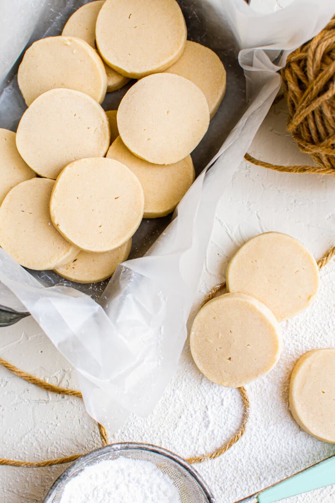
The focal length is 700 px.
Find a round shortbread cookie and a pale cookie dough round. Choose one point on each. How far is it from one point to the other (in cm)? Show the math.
Round shortbread cookie: pixel (97, 203), depth ≈ 37.5 cm
Pale cookie dough round: pixel (235, 339), depth ≈ 38.6 cm
Offset across the image ≈ 10.5 cm
Depth offset = 38.6 - 37.5 = 1.1 cm
Straight-line distance = √(offset across the image² + depth offset²) = √(10.5² + 1.1²) = 10.6 cm
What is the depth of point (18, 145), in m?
0.383
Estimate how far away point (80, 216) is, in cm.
37.3
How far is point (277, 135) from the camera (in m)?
0.406
